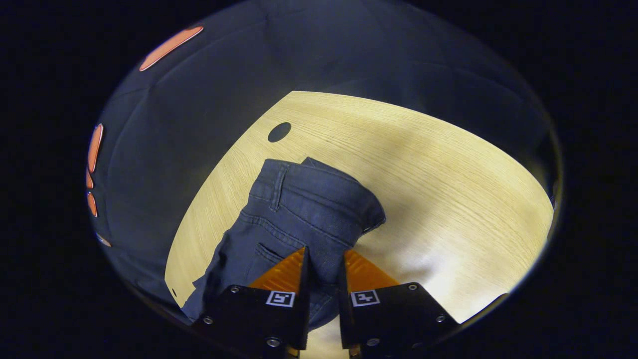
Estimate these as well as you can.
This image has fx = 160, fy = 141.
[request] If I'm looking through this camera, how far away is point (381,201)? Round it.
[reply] I'd say 16 cm.
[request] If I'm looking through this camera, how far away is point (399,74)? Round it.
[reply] I'd say 34 cm.
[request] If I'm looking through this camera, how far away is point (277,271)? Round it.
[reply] I'd say 10 cm.
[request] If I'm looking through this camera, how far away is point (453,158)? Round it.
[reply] I'd say 15 cm.
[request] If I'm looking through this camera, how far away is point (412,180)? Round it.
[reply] I'd say 16 cm.
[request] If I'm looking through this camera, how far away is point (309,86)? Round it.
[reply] I'd say 42 cm.
